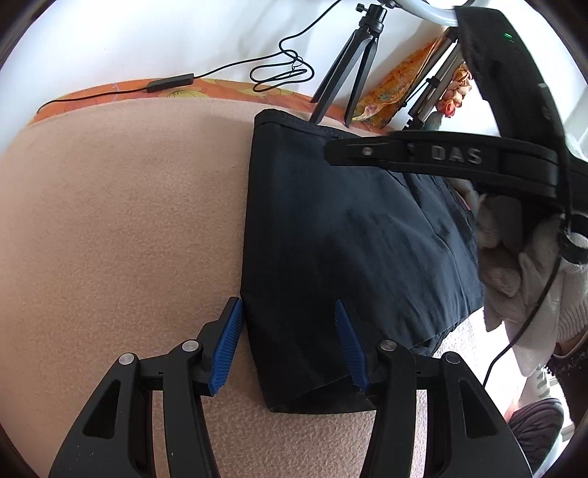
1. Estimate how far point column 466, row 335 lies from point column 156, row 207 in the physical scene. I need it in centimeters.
32.1 centimeters
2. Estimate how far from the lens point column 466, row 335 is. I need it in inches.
7.1 inches
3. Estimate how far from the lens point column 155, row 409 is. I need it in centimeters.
7.8 centimeters
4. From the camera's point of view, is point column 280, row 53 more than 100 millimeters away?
yep
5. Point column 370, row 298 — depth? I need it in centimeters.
14.4 centimeters
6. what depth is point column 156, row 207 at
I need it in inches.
5.3 inches
